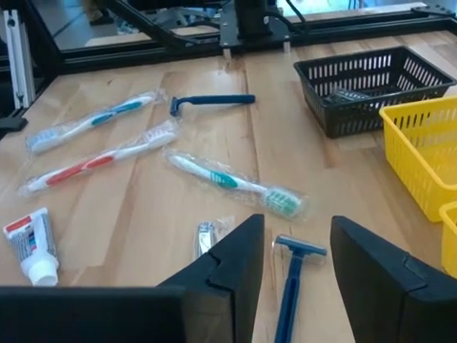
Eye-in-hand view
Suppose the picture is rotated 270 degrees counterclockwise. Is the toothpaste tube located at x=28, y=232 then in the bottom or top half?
top

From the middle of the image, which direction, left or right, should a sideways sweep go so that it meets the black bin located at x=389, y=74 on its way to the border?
right

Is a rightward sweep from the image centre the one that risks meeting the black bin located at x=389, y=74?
yes

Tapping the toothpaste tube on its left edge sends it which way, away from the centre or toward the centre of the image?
toward the centre

